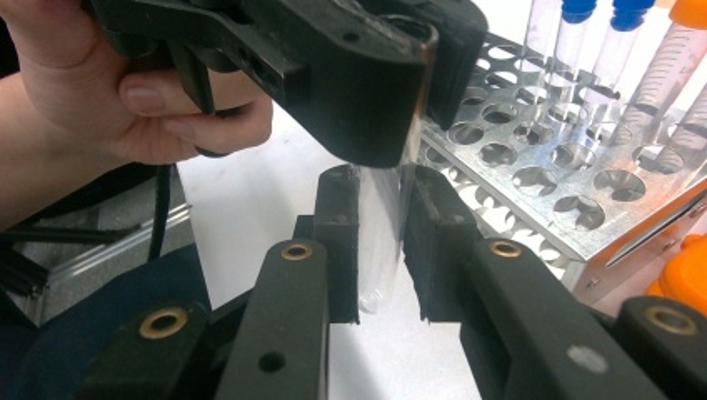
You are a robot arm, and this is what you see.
Input: For this image, determine the depth of point column 466, row 190. Measure in inches. Number only.
Output: 7.4
Input: Which of point column 252, row 212 or point column 57, row 134 is the shorter distance from the camera?
Output: point column 57, row 134
Input: Compared with point column 366, row 327, is point column 329, row 119 farther from the camera? (yes/no)
Output: no
